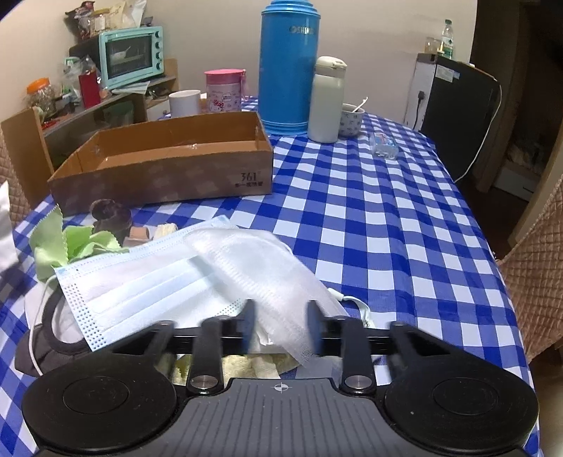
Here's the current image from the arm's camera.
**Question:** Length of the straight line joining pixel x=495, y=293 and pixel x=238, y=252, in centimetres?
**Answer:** 31.5 centimetres

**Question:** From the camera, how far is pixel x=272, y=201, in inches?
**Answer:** 13.9 inches

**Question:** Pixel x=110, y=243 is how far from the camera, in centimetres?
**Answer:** 17.5 centimetres

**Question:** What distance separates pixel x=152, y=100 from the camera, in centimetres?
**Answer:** 110.0 centimetres

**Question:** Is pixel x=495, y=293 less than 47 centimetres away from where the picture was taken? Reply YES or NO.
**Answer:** YES

